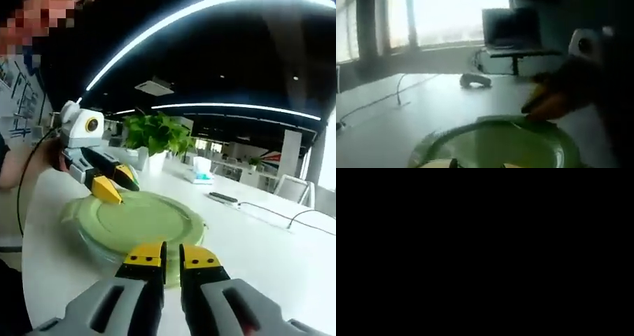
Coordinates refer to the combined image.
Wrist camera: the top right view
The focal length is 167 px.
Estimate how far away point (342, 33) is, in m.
2.46
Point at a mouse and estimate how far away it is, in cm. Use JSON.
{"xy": [475, 79], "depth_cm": 68.1}
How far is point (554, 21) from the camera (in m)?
0.99
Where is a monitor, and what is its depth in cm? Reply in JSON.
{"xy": [510, 29], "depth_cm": 94.2}
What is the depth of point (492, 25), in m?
0.94
